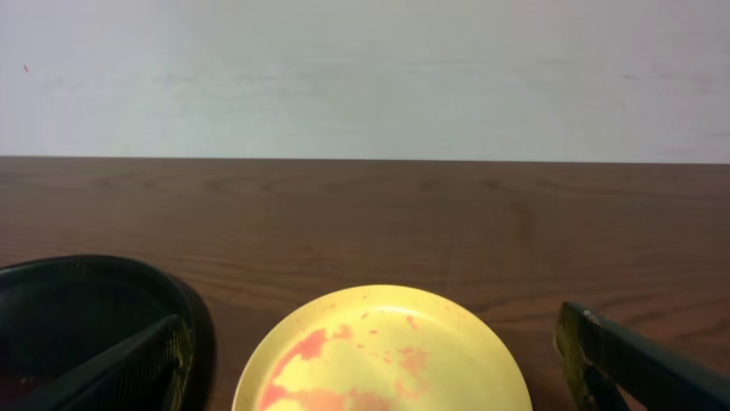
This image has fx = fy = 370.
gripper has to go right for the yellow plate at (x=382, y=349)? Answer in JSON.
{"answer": true}

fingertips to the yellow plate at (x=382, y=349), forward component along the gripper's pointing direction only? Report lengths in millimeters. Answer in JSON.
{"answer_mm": 139}

